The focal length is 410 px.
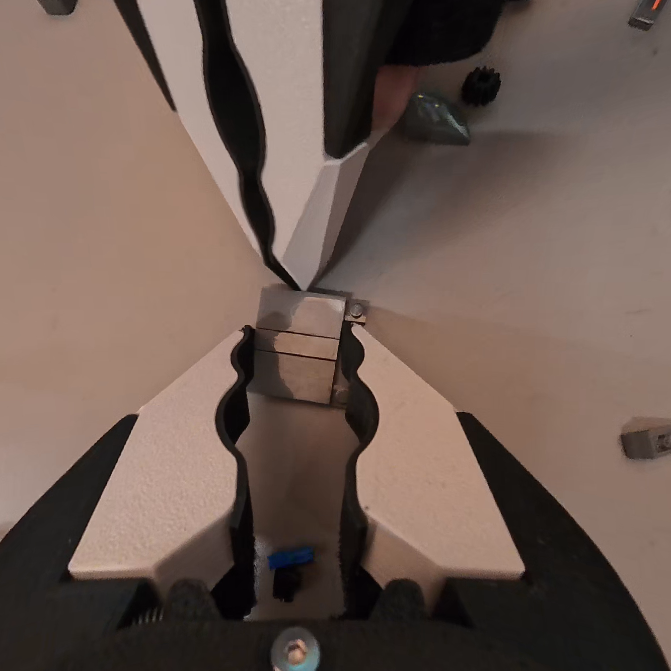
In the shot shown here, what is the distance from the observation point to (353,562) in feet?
0.24

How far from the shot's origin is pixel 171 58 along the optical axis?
4.25 inches

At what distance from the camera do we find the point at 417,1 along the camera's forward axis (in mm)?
88

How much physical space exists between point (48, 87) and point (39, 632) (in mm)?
228

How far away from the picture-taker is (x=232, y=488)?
7.1 centimetres

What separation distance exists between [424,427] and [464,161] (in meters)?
0.12

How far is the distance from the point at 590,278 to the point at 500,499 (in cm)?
11.3

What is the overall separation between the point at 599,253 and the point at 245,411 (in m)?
0.14

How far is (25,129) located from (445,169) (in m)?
0.19

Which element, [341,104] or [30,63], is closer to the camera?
[341,104]

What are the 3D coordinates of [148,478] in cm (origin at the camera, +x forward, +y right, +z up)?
(7.2, -3.6, -2.8)

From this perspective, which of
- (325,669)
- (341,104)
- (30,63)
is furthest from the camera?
(30,63)

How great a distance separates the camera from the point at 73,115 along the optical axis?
183 mm

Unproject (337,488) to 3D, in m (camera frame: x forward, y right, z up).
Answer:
(0.143, 0.000, -0.056)

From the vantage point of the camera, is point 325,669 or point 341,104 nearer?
point 325,669

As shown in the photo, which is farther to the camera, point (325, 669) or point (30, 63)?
point (30, 63)

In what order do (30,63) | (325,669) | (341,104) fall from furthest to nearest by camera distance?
1. (30,63)
2. (341,104)
3. (325,669)

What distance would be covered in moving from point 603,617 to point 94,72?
0.25 meters

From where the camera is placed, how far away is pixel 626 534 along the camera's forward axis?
136 millimetres

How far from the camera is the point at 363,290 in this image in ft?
0.52

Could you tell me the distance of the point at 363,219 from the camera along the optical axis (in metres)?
0.17

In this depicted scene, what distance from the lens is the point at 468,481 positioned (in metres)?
0.08

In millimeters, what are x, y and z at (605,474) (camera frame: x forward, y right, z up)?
(141, 89, -48)
